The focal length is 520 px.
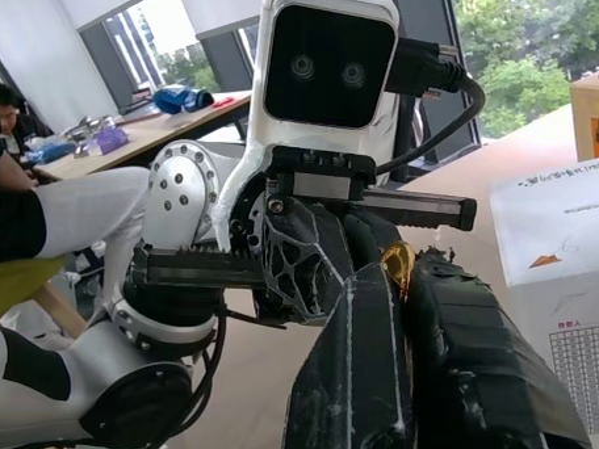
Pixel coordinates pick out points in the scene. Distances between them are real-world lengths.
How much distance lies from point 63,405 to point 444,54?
25.9 cm

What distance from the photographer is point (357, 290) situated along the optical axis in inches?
3.05

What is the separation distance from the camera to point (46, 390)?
279mm

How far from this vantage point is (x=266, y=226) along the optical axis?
16.2 centimetres

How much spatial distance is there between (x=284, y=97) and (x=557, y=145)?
1.927 ft

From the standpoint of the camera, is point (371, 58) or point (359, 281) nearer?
point (359, 281)

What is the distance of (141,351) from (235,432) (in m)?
0.140

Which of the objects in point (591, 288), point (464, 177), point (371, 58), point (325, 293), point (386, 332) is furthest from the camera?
point (464, 177)

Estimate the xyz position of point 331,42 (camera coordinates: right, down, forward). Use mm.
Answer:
(10, -57, 163)

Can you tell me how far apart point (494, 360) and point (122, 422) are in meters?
0.285

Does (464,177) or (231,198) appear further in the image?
(464,177)

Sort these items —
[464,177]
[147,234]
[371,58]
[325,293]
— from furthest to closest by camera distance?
1. [464,177]
2. [147,234]
3. [371,58]
4. [325,293]

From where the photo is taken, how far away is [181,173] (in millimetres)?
275

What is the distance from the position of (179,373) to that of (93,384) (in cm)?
4.6

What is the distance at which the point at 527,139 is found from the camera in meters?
0.688

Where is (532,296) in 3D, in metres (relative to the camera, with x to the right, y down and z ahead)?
(0.108, 0.033, 0.232)

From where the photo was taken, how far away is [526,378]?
0.061 meters

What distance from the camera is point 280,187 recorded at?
0.546ft

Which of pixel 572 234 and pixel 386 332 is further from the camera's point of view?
pixel 572 234

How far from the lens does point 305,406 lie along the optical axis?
6.2 cm

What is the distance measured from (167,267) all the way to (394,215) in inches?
2.97

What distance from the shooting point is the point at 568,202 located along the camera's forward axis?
0.270 meters

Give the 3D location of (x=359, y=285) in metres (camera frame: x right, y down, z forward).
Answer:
(0.009, 0.009, 0.079)
